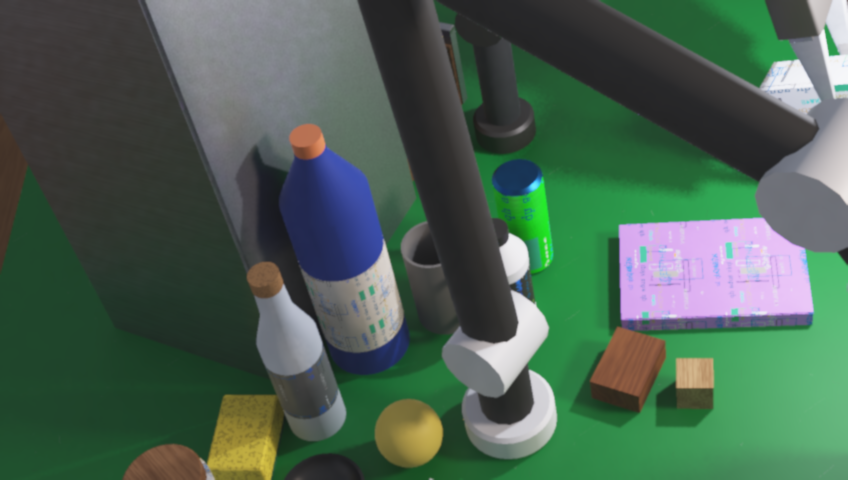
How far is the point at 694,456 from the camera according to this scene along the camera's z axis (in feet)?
4.29

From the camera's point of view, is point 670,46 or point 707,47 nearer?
point 670,46

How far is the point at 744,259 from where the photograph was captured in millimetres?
1432

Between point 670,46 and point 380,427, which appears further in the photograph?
point 380,427

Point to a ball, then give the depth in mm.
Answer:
(408, 433), 1304 mm

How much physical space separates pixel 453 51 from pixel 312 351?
1.576ft

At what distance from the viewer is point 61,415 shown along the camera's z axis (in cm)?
146.5

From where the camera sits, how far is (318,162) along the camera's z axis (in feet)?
4.08

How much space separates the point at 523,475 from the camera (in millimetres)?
1323

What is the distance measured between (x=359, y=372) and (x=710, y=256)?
0.39 m

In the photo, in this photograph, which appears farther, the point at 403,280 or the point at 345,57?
the point at 403,280

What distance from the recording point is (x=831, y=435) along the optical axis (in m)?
1.30

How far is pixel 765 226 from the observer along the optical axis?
4.783ft

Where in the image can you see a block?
(628, 369)

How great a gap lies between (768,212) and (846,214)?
5.7 centimetres

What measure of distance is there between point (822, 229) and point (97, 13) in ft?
1.95

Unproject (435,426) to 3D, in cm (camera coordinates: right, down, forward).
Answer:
(1.1, 18.1, 131.9)

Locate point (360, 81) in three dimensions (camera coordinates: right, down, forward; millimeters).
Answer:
(-66, -164, 1406)

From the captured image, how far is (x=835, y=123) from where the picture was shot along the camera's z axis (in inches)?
34.44
